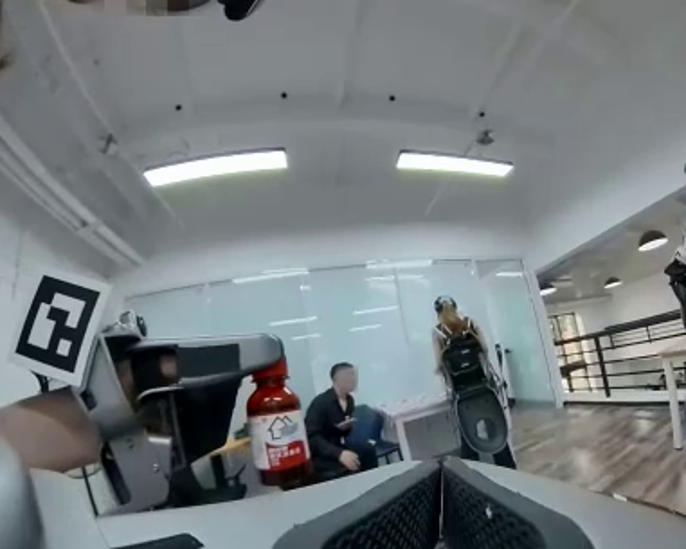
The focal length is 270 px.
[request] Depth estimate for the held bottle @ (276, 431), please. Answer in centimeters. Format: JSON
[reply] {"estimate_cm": 18.4}
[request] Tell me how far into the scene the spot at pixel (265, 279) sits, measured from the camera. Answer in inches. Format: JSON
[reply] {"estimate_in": 128.2}
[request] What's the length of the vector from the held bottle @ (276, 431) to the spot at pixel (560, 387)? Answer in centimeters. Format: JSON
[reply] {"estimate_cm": 411.8}
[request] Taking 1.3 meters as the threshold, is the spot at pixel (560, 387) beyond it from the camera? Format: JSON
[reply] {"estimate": true}
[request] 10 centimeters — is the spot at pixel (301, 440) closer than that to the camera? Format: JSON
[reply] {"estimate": false}
